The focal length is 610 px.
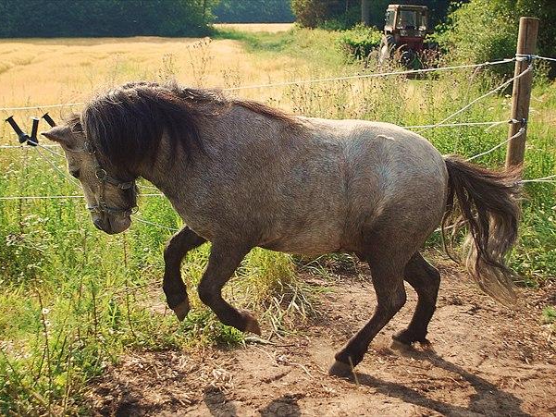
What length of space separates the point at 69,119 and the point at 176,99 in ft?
2.09

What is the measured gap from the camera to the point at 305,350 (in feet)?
14.2

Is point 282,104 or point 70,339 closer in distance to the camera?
point 70,339

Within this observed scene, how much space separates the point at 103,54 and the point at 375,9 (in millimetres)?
17427

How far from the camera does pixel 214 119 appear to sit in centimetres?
370

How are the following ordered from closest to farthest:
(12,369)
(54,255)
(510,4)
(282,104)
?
(12,369)
(54,255)
(282,104)
(510,4)

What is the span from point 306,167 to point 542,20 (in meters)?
15.0

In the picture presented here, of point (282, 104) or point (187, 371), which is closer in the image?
point (187, 371)

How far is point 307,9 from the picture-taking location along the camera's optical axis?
4713 cm

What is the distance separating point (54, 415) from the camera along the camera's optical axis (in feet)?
10.6

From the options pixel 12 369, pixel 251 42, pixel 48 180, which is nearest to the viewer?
pixel 12 369

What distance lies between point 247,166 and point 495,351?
2.30 metres

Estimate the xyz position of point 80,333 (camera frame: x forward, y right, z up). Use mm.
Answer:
(3901, -1250, -792)

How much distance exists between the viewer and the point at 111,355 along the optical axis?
3.88m

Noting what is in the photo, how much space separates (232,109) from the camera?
3.78 m

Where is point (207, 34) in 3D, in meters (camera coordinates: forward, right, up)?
(60.36, -6.92, 17.12)

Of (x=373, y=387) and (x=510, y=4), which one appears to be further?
(x=510, y=4)

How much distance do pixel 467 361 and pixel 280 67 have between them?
70.9 ft

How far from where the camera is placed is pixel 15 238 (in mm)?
5189

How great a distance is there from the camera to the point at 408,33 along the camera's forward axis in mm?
22651

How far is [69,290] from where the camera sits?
14.1 ft

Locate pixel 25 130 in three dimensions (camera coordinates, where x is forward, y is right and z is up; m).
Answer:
(7.63, -3.13, 0.96)

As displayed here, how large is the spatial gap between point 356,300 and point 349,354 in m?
1.24
